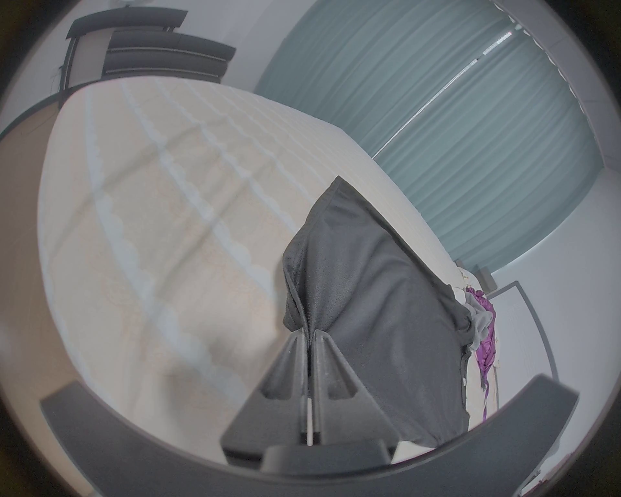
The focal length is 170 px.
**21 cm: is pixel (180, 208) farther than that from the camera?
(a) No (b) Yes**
a

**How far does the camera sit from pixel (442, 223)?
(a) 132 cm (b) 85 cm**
a

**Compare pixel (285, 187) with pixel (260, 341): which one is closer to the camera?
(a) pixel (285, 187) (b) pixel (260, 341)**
b

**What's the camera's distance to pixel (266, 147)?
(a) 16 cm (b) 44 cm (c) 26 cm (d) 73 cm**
c

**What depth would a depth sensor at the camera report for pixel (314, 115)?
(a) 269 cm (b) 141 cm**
b

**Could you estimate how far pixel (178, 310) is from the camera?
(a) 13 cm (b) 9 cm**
b

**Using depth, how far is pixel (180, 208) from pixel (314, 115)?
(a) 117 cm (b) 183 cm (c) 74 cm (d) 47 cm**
b

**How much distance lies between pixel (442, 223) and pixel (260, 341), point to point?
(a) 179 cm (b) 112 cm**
a

